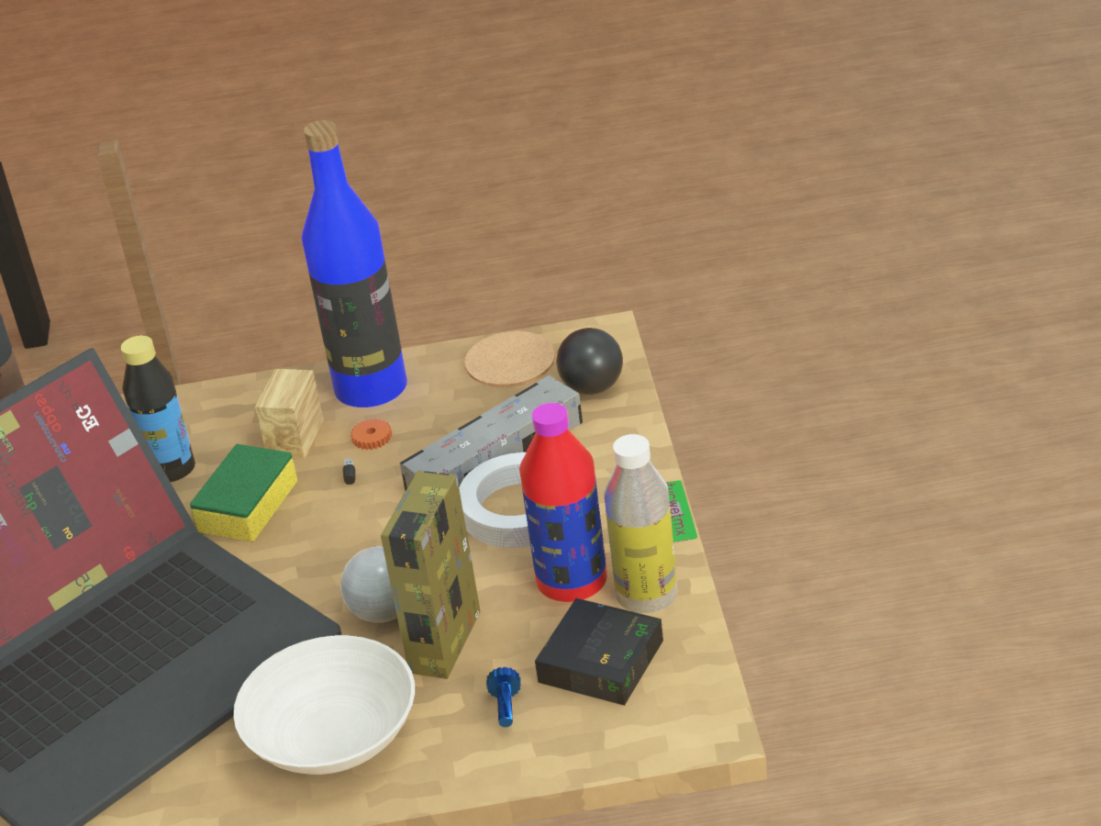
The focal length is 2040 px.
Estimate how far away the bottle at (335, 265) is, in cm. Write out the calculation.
True size ≈ 7.4 cm
Endpoints: (309, 271), (383, 256)
Size in pixels = √((383 − 309)² + (271 − 256)²) = 76 px
Distance from the camera = focal length × true size / size in pixels = 2040 × 7.4 / 76 = 198.6 cm
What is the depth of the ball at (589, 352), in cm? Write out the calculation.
True size ≈ 6.5 cm
Endpoints: (589, 328), (589, 394)
Size in pixels = 394 − 328 = 66 px
Distance from the camera = focal length × true size / size in pixels = 2040 × 6.5 / 66 = 200.9 cm
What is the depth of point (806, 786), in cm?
255.3
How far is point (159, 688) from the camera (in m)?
1.75
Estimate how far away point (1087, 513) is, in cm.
290.5
